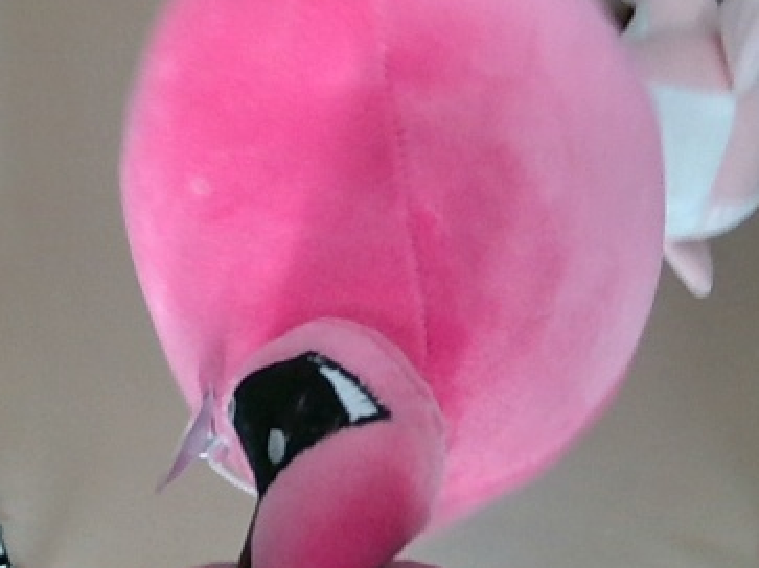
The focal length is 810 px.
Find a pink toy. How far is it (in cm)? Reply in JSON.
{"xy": [394, 176], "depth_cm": 17.8}
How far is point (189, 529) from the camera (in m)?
1.064
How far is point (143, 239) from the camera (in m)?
0.194
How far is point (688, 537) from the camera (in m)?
0.881
